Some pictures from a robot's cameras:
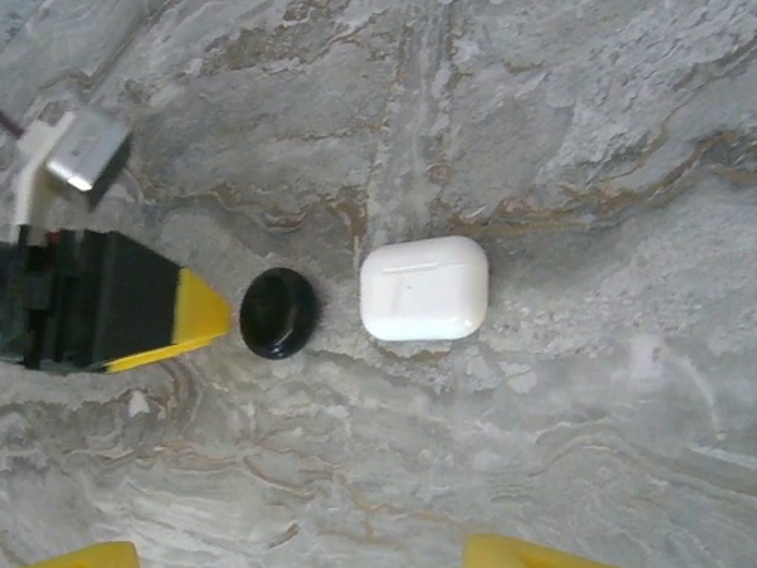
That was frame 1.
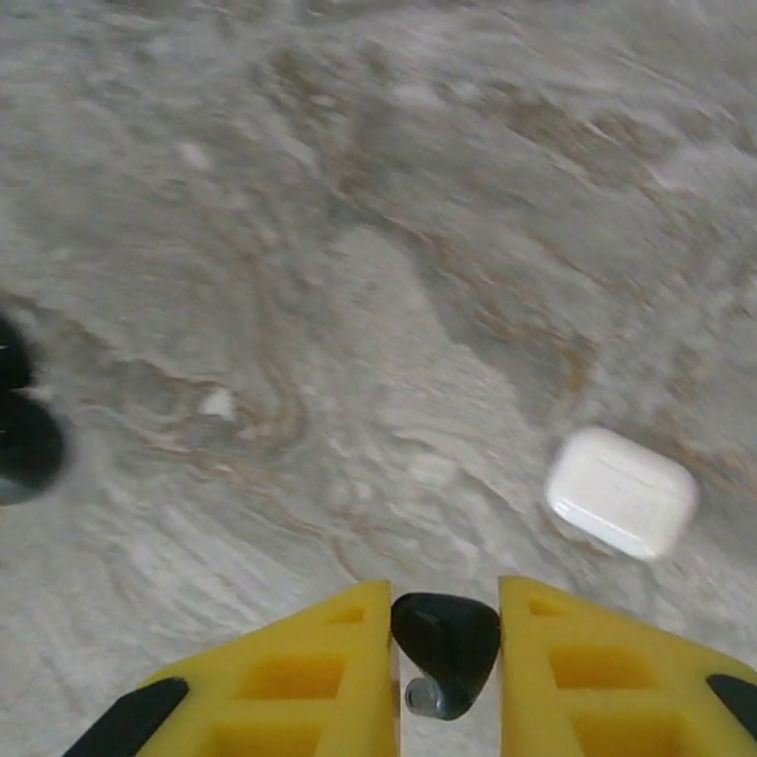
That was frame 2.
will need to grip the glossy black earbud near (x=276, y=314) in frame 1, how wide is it 43 mm
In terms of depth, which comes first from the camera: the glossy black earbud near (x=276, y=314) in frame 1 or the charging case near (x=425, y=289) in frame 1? the charging case
